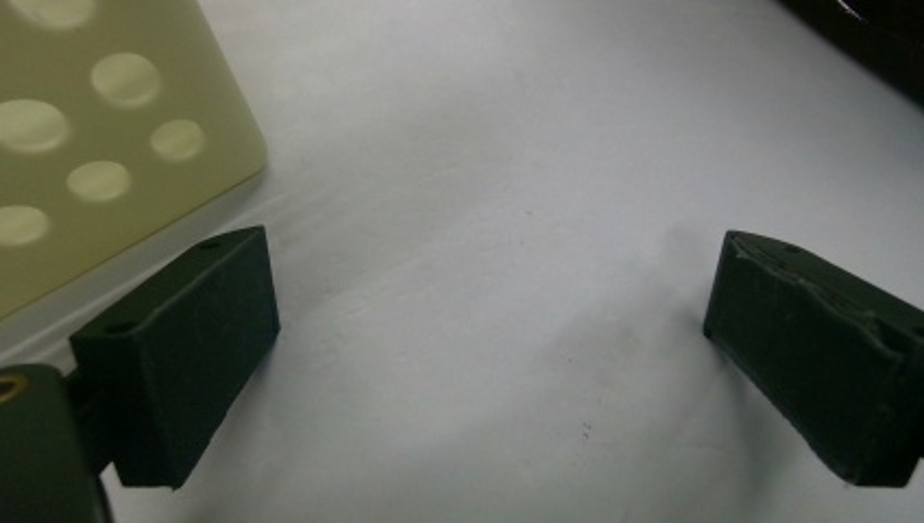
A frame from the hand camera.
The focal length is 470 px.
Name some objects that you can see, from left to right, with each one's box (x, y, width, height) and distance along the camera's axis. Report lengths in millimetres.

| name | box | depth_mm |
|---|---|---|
| yellow perforated plastic board | [0, 0, 266, 318] | 80 |
| black glossy object | [0, 364, 109, 159] | 51 |
| black glossy object | [72, 227, 207, 261] | 68 |
| black glossy object | [704, 231, 220, 255] | 66 |

